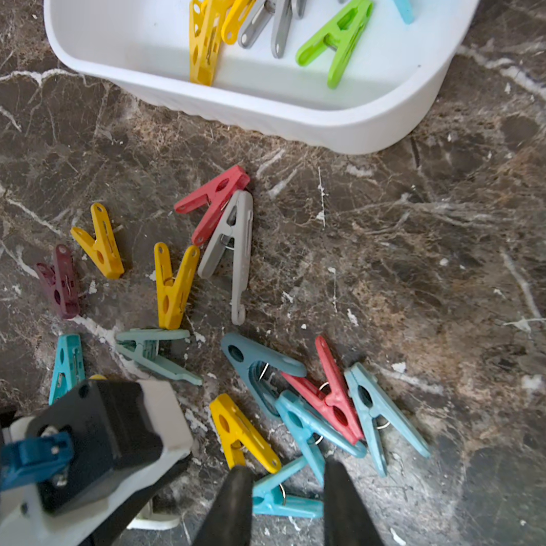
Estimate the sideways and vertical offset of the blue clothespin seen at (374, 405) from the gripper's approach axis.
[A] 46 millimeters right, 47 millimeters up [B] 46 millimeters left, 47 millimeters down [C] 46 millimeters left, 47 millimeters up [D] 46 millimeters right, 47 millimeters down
[D]
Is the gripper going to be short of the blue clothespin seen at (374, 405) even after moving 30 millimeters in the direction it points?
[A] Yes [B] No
[A]
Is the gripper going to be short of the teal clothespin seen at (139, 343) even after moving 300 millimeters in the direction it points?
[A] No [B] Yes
[A]
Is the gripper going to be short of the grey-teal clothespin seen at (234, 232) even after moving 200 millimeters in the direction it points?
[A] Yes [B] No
[B]
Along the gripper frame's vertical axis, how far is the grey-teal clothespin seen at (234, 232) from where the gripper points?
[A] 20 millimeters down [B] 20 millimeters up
[B]
